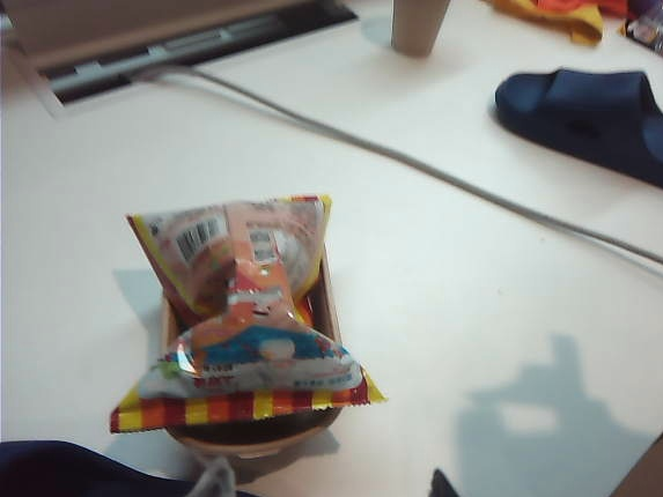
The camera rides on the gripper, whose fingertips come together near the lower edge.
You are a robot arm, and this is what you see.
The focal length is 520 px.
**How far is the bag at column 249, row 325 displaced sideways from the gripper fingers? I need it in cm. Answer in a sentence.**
Measured left/right from the fingertips, the bag at column 249, row 325 sits 6.2 centimetres left.

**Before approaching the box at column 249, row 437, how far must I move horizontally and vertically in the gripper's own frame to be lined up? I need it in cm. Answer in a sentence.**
In the gripper's own frame, pointing the fingers straight at the box at column 249, row 437 calls for a shift of 6.8 centimetres left and 15.0 centimetres down.

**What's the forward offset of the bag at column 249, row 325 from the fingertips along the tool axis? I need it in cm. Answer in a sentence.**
In the pointing direction, the distance still to close between the jaws and the bag at column 249, row 325 is 16.6 centimetres.

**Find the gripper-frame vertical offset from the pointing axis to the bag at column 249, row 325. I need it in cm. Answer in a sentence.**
The gripper's vertical error to the bag at column 249, row 325, expressed in its own frame, is 7.7 centimetres down.

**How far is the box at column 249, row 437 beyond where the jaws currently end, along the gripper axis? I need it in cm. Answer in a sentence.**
The along-axis distance from the fingertips to the box at column 249, row 437 works out to 15.8 centimetres.

